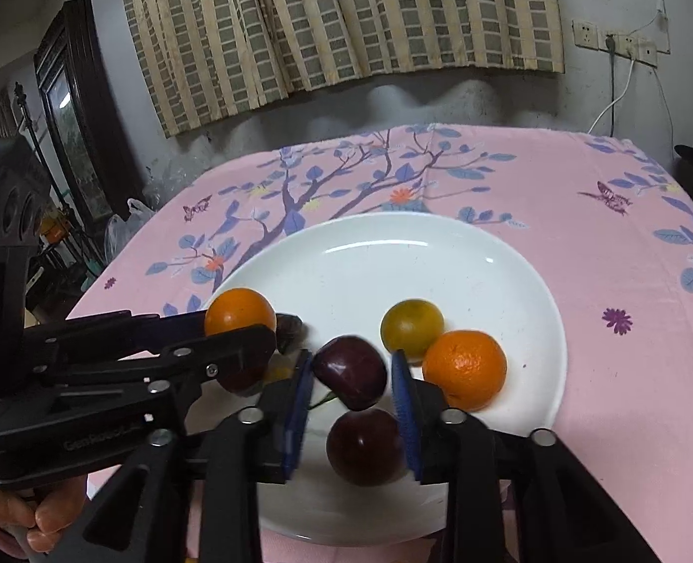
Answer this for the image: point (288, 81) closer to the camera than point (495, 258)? No.
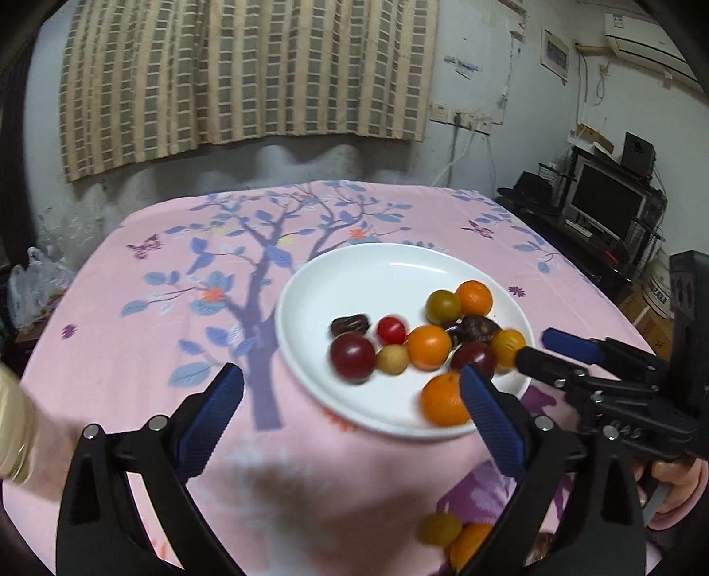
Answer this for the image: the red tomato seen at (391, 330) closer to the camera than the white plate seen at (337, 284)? Yes.
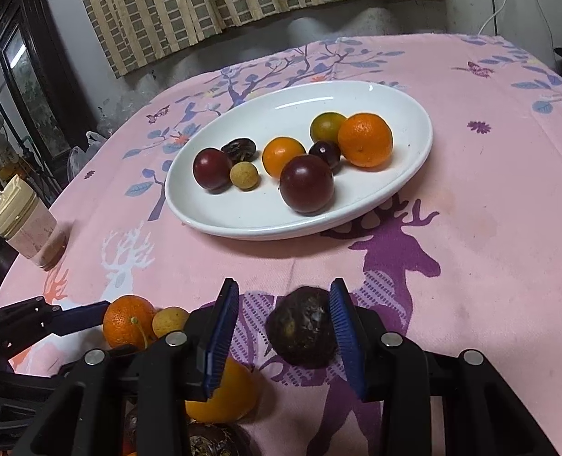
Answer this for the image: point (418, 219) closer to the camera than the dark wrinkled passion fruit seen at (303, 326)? No.
